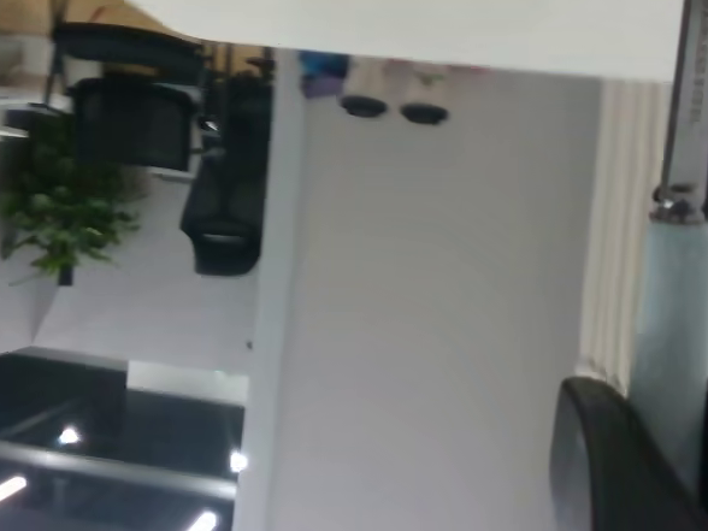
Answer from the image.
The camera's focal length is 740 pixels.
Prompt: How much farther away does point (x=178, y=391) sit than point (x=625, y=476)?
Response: about 5.32m

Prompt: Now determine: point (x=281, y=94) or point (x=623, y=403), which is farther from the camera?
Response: point (x=281, y=94)

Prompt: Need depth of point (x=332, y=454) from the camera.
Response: about 1.63m

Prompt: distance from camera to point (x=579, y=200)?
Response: about 1.43m

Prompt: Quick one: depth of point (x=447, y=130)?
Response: about 1.49m

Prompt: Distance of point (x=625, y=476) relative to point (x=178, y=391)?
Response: about 5.55m

